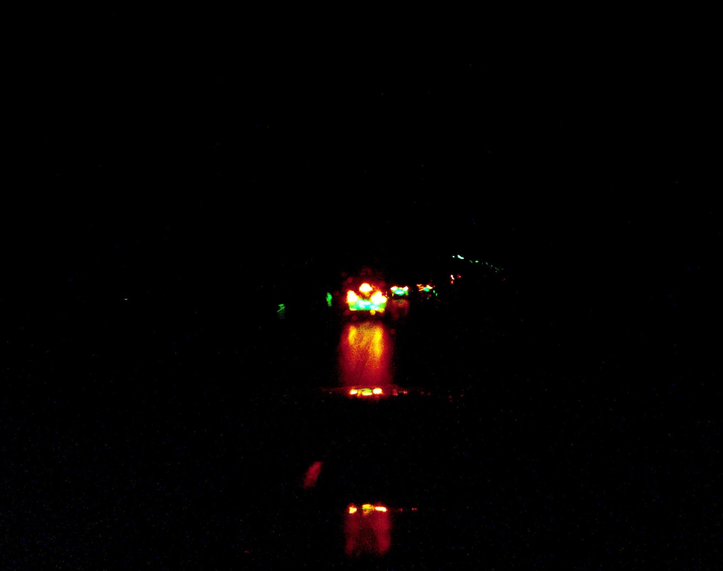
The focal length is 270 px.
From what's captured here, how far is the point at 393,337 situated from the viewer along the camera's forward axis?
774 centimetres

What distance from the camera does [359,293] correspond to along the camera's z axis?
11968 mm

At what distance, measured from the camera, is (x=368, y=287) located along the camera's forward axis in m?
12.3

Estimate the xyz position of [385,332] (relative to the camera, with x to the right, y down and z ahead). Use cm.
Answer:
(61, 152, 852)

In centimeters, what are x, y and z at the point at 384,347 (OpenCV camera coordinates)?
(44, 155, 669)

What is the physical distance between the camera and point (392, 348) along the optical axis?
20.7 feet

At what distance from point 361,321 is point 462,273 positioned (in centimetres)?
1088

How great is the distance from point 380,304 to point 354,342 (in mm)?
5092

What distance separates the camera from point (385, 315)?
12.6m

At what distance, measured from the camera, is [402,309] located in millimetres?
15783

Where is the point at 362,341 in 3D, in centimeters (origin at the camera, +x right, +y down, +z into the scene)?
(-11, 152, 721)

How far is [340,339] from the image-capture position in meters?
7.49

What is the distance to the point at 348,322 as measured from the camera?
1161 cm

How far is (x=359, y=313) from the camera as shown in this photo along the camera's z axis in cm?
1190
